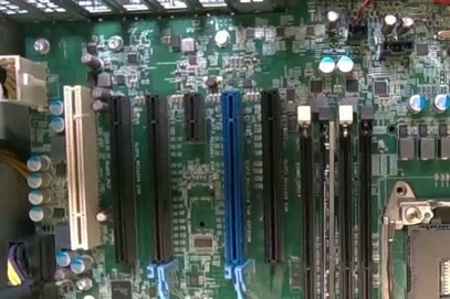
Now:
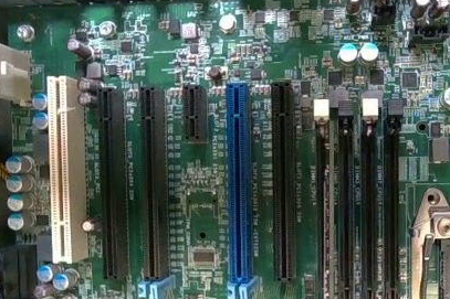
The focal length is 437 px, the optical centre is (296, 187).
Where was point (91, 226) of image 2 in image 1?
[104, 217]
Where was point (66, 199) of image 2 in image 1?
[82, 193]
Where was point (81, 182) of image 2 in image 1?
[94, 178]
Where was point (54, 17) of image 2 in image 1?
[67, 32]
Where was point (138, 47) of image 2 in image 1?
[143, 59]
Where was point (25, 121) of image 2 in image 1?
[43, 125]
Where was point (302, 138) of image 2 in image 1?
[288, 139]
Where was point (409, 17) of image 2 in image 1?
[380, 33]
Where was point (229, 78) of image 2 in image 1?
[224, 87]
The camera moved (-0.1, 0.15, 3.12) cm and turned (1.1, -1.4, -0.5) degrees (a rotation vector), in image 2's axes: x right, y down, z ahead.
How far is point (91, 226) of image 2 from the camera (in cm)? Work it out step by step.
In image 1: (104, 217)
Lens distortion: small
With the camera's turn undone = (104, 217) rotated by (-1.1, 1.4, 0.5) degrees = (116, 223)
Disparity in x = 116 − 91 = 25 px
Pixels from centre = 116 − 296 = -180 px
Depth = (focal length × move right − pixels from centre × move ahead) / disparity = (437 × (-0.1) − (-180) × 3.12) / 25 = (-43.7 − (-561.6)) / 25 = 517.9 / 25 = 20.7 cm
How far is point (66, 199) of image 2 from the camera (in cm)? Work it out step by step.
In image 1: (82, 193)
Lens distortion: small
With the camera's turn undone = (82, 193) rotated by (-1.1, 1.4, 0.5) degrees = (95, 199)
Disparity in x = 95 − 66 = 29 px
Pixels from centre = 95 − 296 = -201 px
Depth = (focal length × move right − pixels from centre × move ahead) / disparity = (437 × (-0.1) − (-201) × 3.12) / 29 = (-43.7 − (-627.12)) / 29 = 583.42 / 29 = 20.1 cm
